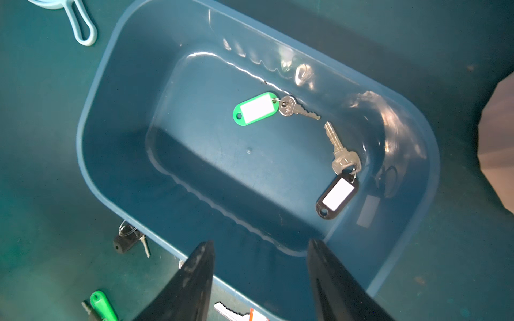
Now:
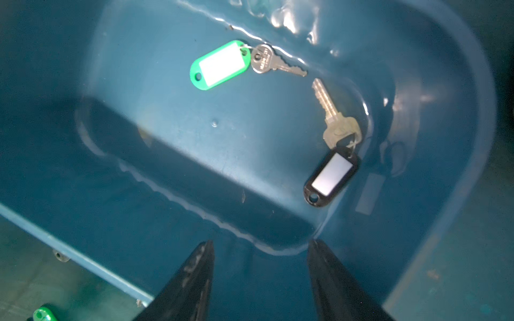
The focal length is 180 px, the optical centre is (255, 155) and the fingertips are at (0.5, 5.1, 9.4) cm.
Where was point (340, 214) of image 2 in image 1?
[344, 226]
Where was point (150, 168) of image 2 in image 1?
[197, 182]
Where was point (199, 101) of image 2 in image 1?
[238, 133]
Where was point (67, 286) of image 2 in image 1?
[119, 275]
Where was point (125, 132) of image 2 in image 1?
[180, 153]
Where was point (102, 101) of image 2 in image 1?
[165, 130]
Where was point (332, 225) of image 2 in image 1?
[337, 234]
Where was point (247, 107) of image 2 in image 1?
[274, 140]
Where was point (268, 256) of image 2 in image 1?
[287, 256]
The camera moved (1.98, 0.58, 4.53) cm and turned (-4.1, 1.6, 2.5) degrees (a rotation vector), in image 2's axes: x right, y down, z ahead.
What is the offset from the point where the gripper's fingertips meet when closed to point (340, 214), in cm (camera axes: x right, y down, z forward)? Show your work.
Same point in image 1: (344, 226)
Lens distortion: small
With the camera's turn undone = (344, 226) rotated by (4.1, -1.6, -2.5) degrees = (338, 207)
Disparity in y = 207 - 214 = -7 px, too small to triangulate
Depth ≈ 13.3 cm
Right of the camera ≈ 6.3 cm
Down from the camera ≈ 4.1 cm
Offset = (right, down, depth) - fingertips = (6.3, 4.1, 13.3) - (0.5, 5.1, 9.4) = (5.8, -1.0, 3.9) cm
Would the fingertips close on that exact spot? no
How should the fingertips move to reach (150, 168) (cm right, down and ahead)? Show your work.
Same point in image 1: (197, 182)
Lens distortion: small
With the camera's turn undone = (197, 182) rotated by (4.1, -1.6, -2.5) degrees = (193, 172)
Disparity in x = 193 - 150 = 43 px
Pixels from centre = 193 - 255 = -62 px
Depth = (focal length × move right - pixels from centre × move ahead) / disparity = (180 × 1.98 - (-62) × 4.53) / 43 = (356.4 - (-280.86)) / 43 = 637.26 / 43 = 14.8 cm
Right of the camera = (x - centre x) × depth / focal length = (150 - 255) × 14.8 / 180 = -8.6 cm
Down from the camera = (y - centre y) × depth / focal length = (168 - 155) × 14.8 / 180 = 1.1 cm
Offset = (right, down, depth) - fingertips = (-8.6, 1.1, 14.8) - (0.5, 5.1, 9.4) = (-9.1, -4.0, 5.4) cm
Would the fingertips close on that exact spot? no
